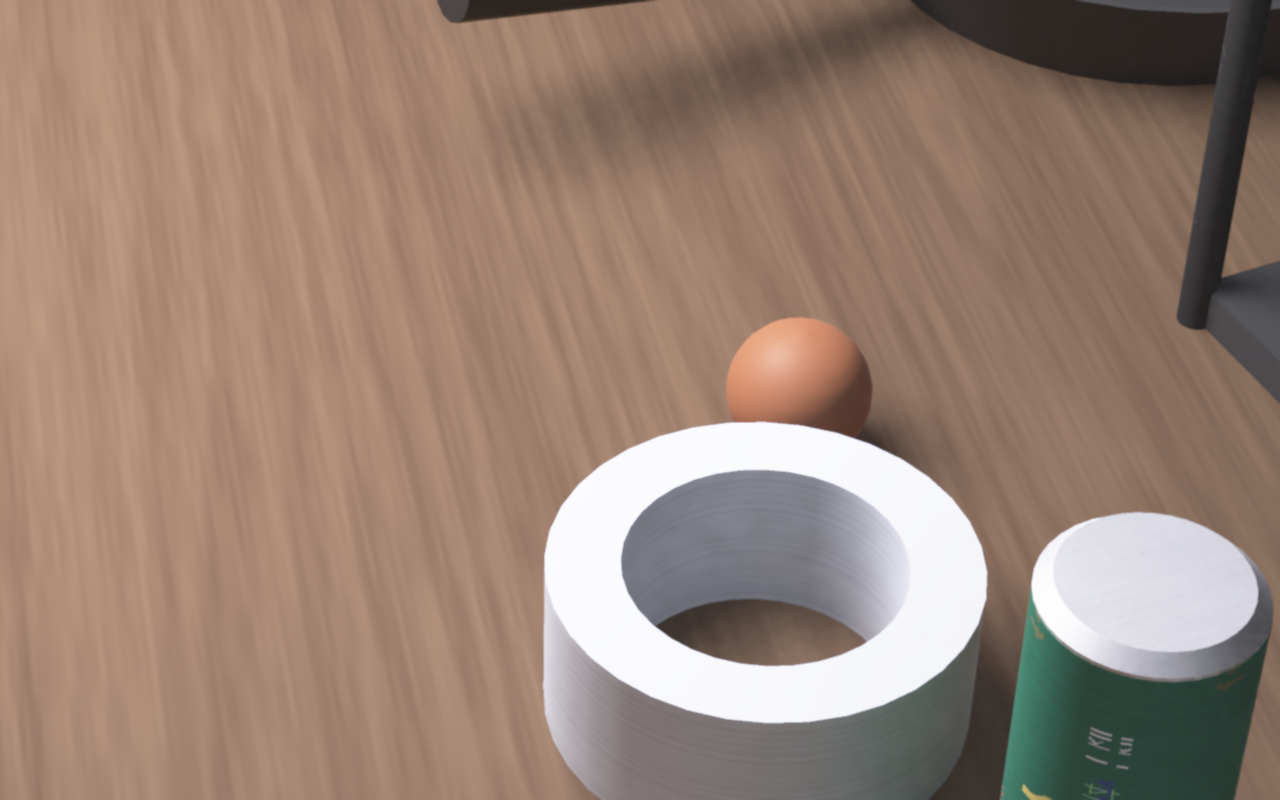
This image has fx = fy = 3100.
range to the surface at column 562, row 736 (cm): 81.4
camera range to the ball located at column 800, row 378 (cm): 88.4
distance from the surface at column 1109, row 785 to the ball located at column 800, row 378 (cm): 22.7
estimated depth of the surface at column 1109, row 785 (cm): 68.5
